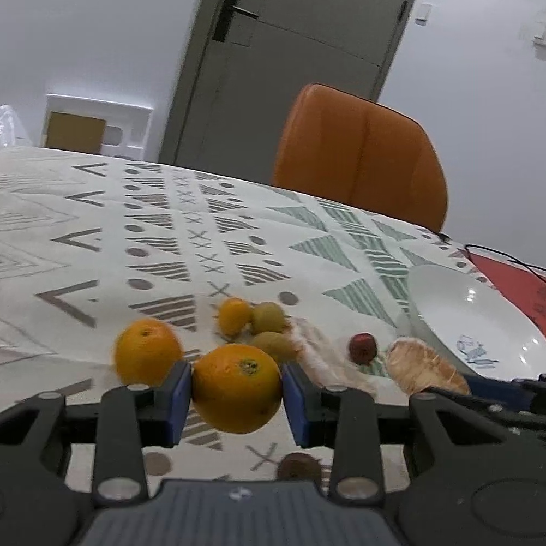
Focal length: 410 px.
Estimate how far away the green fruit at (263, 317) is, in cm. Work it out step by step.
Actual size ≈ 2.5 cm
Endpoints: (251, 319), (285, 316)
Size in pixels = sqrt((285 - 251)^2 + (319 - 316)^2) = 34 px
Depth = focal length * actual size / size in pixels = 410 * 2.5 / 34 = 30.1 cm
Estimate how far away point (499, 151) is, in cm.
103.3
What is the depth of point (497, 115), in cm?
103.5
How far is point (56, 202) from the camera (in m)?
0.37
